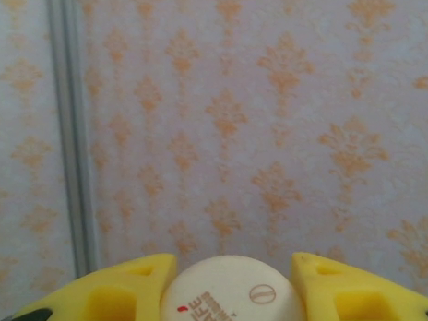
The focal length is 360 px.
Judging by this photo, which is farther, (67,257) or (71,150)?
(67,257)

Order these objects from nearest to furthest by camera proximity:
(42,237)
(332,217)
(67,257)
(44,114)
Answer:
(332,217) → (44,114) → (42,237) → (67,257)

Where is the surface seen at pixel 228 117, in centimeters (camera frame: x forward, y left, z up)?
(37.8, -1.5, 4.6)

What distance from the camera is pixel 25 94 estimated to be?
1.879 ft

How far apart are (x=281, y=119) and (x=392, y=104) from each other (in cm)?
10.2

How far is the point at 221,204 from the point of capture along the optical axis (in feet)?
1.381

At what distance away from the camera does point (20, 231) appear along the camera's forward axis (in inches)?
24.94

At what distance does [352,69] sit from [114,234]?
498mm

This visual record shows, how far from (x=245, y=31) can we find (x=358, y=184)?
6.77 inches

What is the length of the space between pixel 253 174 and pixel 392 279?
0.157 meters

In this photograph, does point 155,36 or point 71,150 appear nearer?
point 155,36

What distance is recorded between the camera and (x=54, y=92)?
600 millimetres

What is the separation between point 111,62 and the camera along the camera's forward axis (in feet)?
1.697

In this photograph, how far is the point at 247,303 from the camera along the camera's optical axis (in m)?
0.071

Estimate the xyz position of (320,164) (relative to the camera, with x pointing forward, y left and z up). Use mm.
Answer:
(312, -94, -3)

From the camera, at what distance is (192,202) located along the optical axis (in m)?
0.459

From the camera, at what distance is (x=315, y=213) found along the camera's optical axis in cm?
32.9
